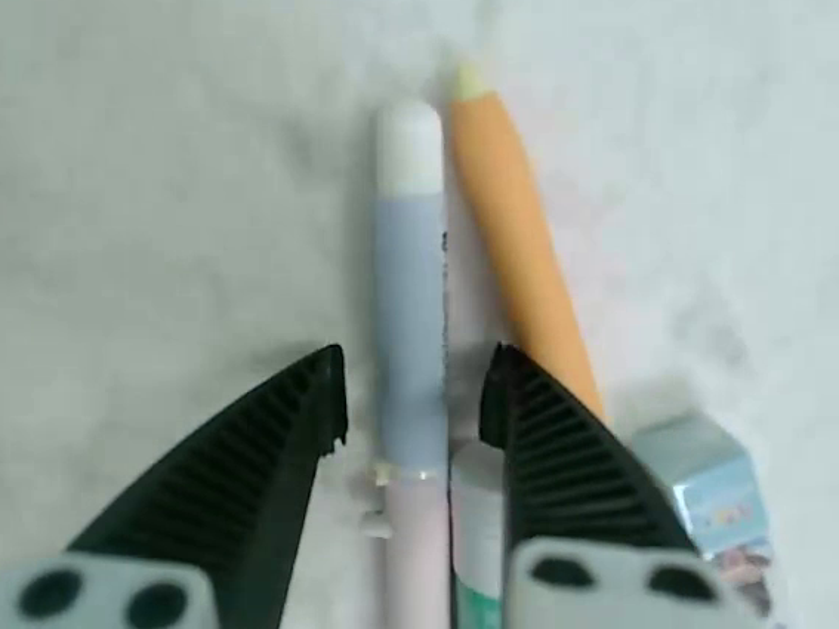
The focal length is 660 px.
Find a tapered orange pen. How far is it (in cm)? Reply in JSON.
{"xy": [499, 184], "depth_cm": 11.4}
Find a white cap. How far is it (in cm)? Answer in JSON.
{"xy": [410, 144], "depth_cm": 11.1}
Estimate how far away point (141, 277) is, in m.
0.117
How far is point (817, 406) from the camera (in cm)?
12.9
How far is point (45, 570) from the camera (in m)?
0.074
